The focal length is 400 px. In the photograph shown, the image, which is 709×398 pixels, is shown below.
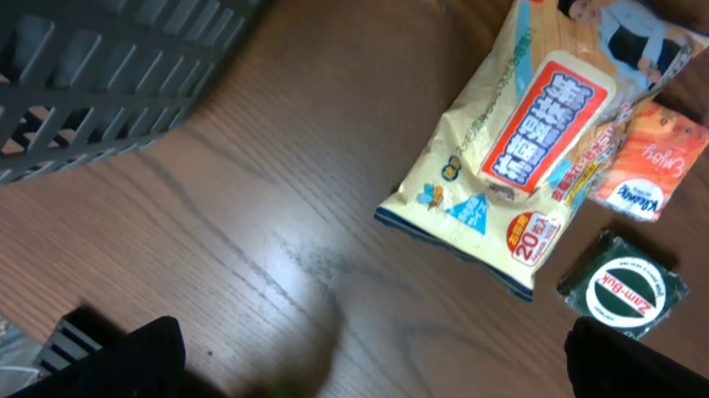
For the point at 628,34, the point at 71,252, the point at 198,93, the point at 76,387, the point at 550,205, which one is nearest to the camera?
the point at 76,387

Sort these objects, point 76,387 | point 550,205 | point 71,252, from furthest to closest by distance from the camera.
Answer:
point 71,252
point 550,205
point 76,387

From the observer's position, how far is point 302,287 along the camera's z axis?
339 millimetres

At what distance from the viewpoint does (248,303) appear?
348 millimetres

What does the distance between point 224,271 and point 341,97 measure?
17.8cm

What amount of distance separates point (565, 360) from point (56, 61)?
383mm

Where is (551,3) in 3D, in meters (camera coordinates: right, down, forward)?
(0.120, -0.119, 0.235)

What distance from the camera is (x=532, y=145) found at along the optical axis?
0.26m

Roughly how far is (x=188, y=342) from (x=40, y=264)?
5.97 inches

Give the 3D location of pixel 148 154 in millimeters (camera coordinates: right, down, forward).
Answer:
(-171, -37, 336)

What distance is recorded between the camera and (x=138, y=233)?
0.35 m

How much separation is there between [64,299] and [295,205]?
0.24 meters

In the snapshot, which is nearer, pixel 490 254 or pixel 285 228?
pixel 490 254

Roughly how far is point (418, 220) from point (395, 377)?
15.3cm

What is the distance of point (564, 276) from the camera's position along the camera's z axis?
0.31m

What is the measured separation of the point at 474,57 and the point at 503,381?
267 mm

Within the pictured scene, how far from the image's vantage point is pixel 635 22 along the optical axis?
0.23 m

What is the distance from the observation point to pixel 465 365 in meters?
0.33

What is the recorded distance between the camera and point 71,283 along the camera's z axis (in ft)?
1.20

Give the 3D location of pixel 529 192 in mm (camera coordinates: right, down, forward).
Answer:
(123, -5, 273)

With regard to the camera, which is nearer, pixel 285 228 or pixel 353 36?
pixel 353 36

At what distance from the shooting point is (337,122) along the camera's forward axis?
312 millimetres

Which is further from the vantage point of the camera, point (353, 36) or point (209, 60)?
point (353, 36)
